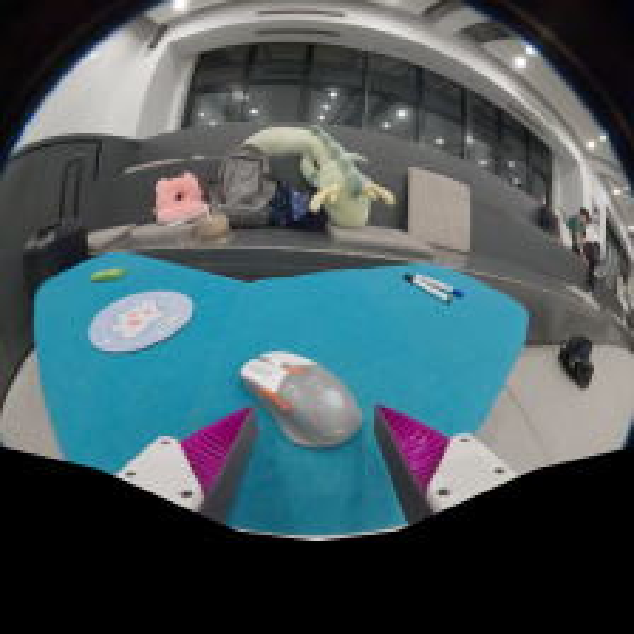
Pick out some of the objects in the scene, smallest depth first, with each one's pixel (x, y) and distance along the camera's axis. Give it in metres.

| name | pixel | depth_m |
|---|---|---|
| gray computer mouse | [312, 408] | 0.188 |
| round blue mouse pad | [134, 321] | 0.314 |
| green dragon plush toy | [346, 196] | 0.987 |
| beige cushion | [383, 239] | 1.003 |
| gray backpack | [241, 191] | 1.058 |
| pink plush toy | [176, 199] | 1.097 |
| dark blue cloth | [287, 205] | 1.125 |
| beige cushion | [437, 205] | 1.247 |

